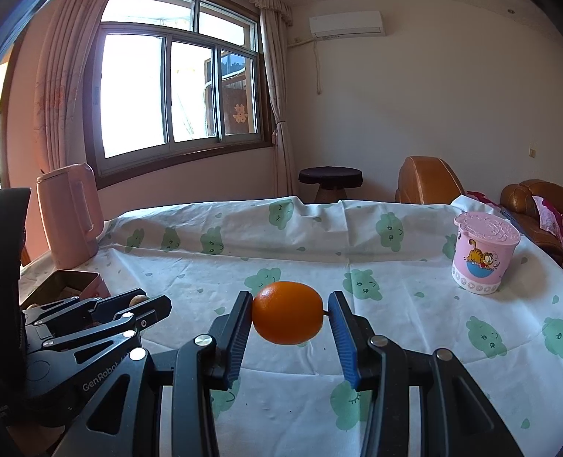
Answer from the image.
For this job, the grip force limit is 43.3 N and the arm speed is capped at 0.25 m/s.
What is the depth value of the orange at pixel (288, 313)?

about 4.1 inches

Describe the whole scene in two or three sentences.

A round orange fruit is held between two black robot fingers above a table covered with a white cloth with green cartoon-like shapes. A pink pitcher stands on the left and a pink and white tub on the right, with part of another black robotic device at the left edge. Behind the table are a curtained window, a pale wall and brown leather seats.

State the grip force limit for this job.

43.3 N

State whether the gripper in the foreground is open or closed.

It is closed around an object.

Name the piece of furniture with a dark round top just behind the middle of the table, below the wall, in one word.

Stool

